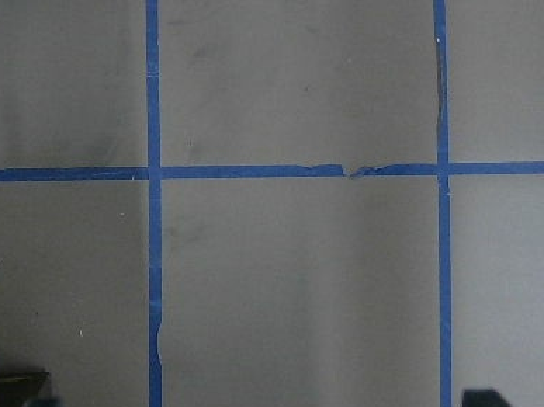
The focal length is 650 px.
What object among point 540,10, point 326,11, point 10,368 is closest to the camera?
point 10,368

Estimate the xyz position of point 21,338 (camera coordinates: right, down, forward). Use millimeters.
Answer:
(-195, 106, 498)

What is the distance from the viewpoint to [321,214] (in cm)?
54.0

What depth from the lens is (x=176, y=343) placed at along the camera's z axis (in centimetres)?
52.1

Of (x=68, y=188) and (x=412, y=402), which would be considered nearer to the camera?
(x=68, y=188)

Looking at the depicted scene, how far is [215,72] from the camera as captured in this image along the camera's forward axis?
520 millimetres

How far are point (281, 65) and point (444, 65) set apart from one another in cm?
13.8

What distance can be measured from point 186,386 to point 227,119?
0.216 metres

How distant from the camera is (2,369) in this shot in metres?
0.496

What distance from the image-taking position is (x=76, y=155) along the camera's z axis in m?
0.502

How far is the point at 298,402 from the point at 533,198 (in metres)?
0.260

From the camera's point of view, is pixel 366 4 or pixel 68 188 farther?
pixel 366 4

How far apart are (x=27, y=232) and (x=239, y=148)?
0.592 feet

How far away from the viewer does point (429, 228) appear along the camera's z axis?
1.831 ft

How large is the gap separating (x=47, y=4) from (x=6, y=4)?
0.103ft

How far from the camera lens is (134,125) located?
0.509m

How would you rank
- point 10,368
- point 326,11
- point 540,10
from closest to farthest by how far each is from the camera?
point 10,368 < point 326,11 < point 540,10

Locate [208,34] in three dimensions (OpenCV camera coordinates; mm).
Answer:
(-51, -137, 518)

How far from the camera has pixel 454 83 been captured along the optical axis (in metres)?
0.558

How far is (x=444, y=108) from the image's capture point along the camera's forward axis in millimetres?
557

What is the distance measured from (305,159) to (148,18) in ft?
0.558

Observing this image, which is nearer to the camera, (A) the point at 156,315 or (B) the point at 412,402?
(A) the point at 156,315

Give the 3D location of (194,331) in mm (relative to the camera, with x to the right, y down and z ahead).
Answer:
(-62, 103, 524)
